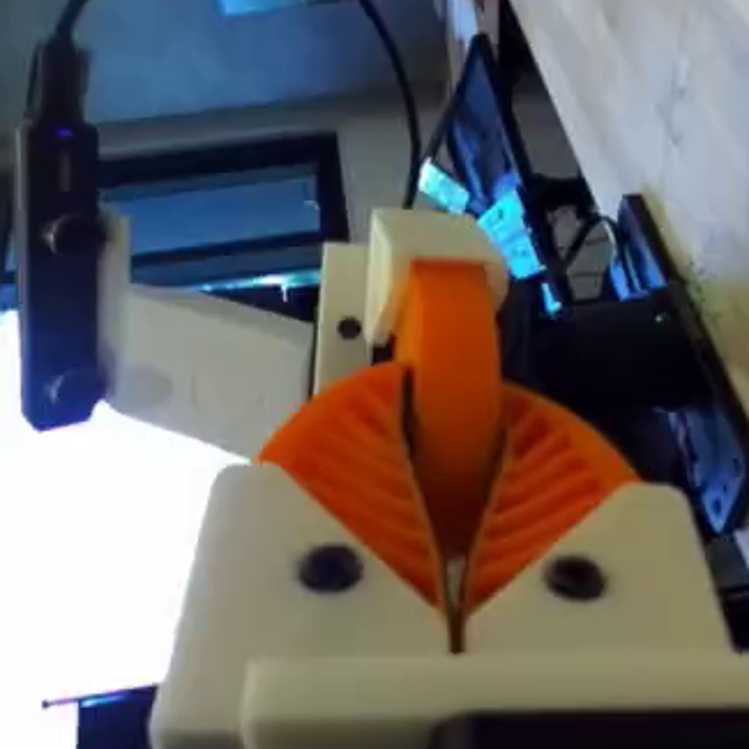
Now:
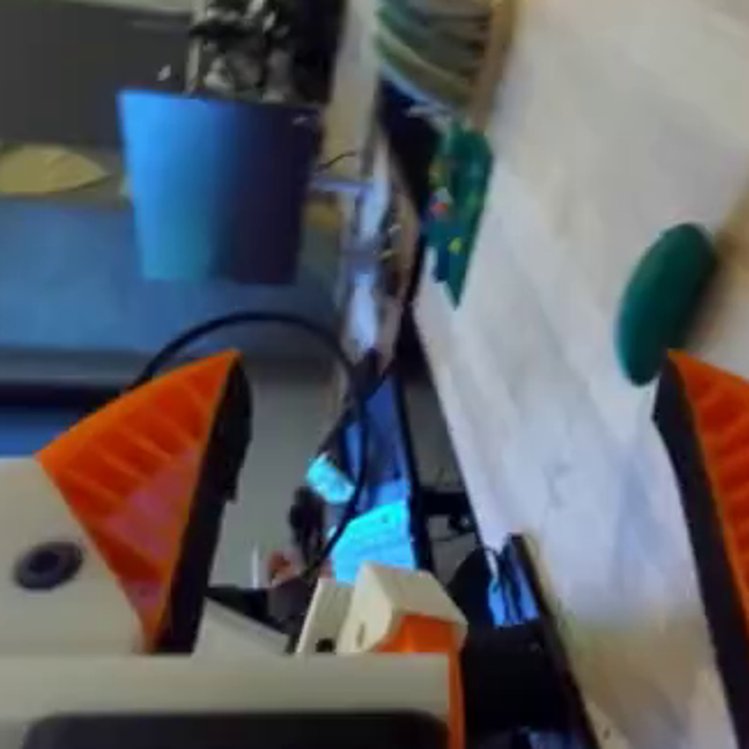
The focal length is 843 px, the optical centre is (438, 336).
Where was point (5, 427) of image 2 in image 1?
[149, 198]
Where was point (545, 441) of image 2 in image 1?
[654, 66]
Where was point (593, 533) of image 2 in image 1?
[724, 166]
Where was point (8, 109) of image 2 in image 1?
out of view
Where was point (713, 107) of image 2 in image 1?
out of view
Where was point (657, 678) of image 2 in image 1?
out of view
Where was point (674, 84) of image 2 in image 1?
out of view
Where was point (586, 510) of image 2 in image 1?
[713, 138]
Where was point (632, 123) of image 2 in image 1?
out of view
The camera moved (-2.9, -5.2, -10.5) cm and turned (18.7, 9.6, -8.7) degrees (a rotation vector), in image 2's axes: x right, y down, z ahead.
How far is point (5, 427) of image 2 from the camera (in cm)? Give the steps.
Match in image 1: (149, 198)
Lens distortion: small
Without the rotation = (149, 198) rotated by (-18.7, -9.6, 8.7) degrees = (-12, 419)
Disparity in x = -12 - 5 = -17 px
Pixels from centre = -12 - 438 = -450 px
Depth = (focal length × move right - pixels from centre × move ahead) / disparity = (843 × (-2.9) - (-450) × (-10.5)) / (-17) = (-2444.7 - 4725) / (-17) = -7169.7 / (-17) = 421.7 cm
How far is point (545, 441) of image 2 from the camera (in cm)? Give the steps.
Match in image 1: (654, 66)
Lens distortion: small
Without the rotation = (654, 66) rotated by (-18.7, -9.6, 8.7) degrees = (517, 375)
Disparity in y = 375 - 441 = -66 px
Pixels from centre = 375 - 336 = 39 px
Depth = (focal length × move down - pixels from centre × move ahead) / disparity = (843 × (-5.2) - 39 × (-10.5)) / (-66) = (-4383.6 - (-409.5)) / (-66) = -3974.1 / (-66) = 60.2 cm
